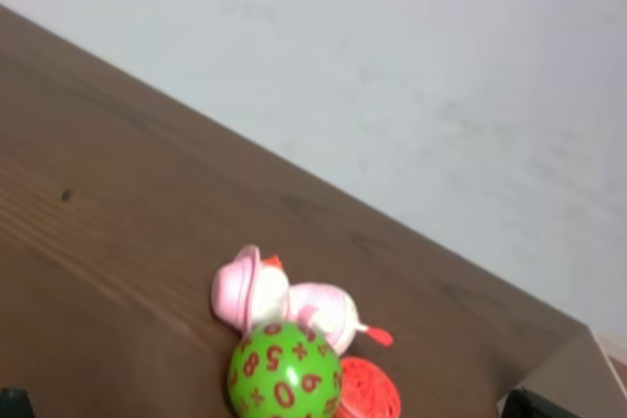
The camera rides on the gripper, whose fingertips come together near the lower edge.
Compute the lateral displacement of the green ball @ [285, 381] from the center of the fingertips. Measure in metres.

right by 0.015 m

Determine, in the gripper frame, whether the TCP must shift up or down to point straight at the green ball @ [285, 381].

down

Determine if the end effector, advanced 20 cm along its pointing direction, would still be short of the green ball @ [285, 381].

nope

